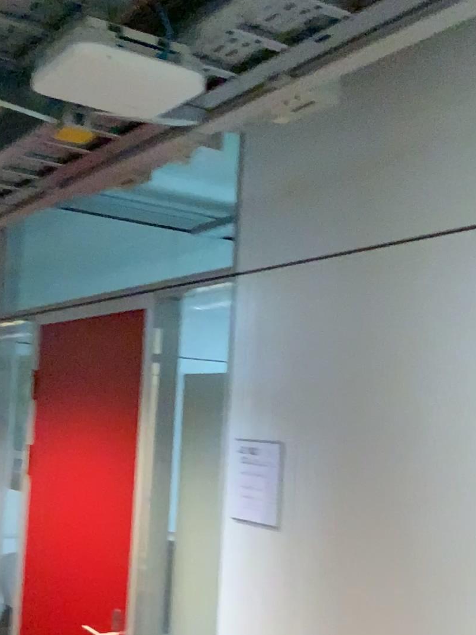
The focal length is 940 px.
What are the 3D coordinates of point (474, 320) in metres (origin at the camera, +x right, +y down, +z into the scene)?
(0.45, 0.01, 1.81)

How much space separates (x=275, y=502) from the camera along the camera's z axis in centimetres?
230

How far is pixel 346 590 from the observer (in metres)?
2.03

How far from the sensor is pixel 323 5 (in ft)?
4.38

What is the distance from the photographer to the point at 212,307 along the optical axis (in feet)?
9.42

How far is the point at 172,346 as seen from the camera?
2949mm

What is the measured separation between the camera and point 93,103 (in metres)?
1.59

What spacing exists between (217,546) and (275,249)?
0.86 metres

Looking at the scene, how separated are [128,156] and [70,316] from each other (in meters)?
1.42

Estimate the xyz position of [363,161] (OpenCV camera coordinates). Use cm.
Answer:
(28, -35, 214)

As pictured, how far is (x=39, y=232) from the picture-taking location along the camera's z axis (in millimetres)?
4078

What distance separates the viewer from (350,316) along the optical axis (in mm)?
2126

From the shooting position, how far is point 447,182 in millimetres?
1906

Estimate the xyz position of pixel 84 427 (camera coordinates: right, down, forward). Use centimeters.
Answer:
(-54, 38, 331)
